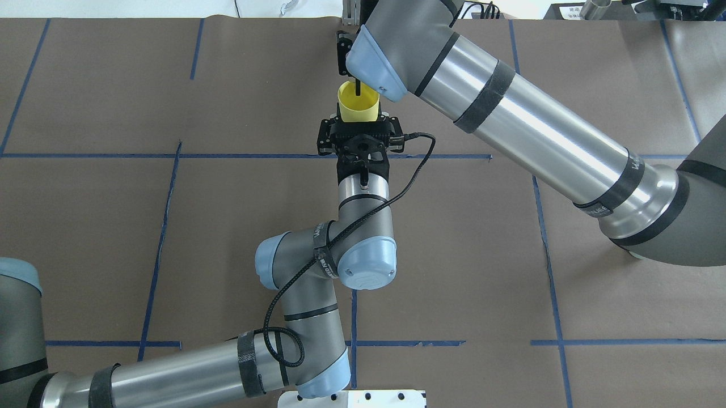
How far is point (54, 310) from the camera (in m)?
0.769
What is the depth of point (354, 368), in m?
0.739
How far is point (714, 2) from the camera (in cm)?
114.8
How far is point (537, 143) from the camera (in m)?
0.399
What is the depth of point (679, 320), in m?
0.784
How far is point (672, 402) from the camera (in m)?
0.731
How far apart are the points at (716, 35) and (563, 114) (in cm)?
100.9
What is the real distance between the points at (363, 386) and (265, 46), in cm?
82.6
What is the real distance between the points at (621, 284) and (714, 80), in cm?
60.8
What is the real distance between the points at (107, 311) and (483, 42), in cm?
104.9
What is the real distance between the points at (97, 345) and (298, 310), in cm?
49.1
